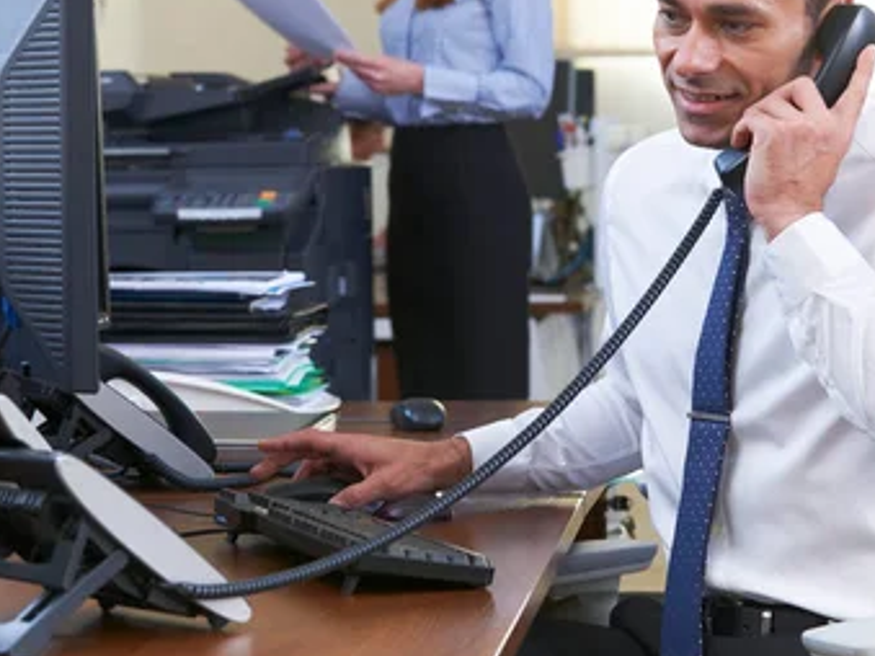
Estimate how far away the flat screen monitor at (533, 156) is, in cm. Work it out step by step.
Opposite edges: (530, 119), (550, 199)
Real span ≈ 22.0 cm
Span in the image = sqrt((550 - 530)^2 + (199 - 119)^2) = 82 px
Focal length ≈ 2050 px
Depth = focal length * real span / span in the image = 2050 * 22.0 / 82 = 550.0 cm
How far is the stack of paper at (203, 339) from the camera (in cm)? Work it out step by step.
Opposite edges: (106, 333), (323, 332)
Real span ≈ 25.4 cm
Span in the image = sqrt((323 - 106)^2 + (333 - 332)^2) = 217 px
Depth = focal length * real span / span in the image = 2050 * 25.4 / 217 = 240.0 cm
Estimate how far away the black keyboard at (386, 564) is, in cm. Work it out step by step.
Opposite edges: (219, 494), (484, 587)
Real span ≈ 21.7 cm
Span in the image = sqrt((484 - 219)^2 + (587 - 494)^2) = 281 px
Depth = focal length * real span / span in the image = 2050 * 21.7 / 281 = 158.3 cm
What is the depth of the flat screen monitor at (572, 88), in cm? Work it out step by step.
Opposite edges: (566, 58), (566, 114)
Real span ≈ 16.6 cm
Span in the image = 114 - 58 = 56 px
Depth = focal length * real span / span in the image = 2050 * 16.6 / 56 = 607.7 cm
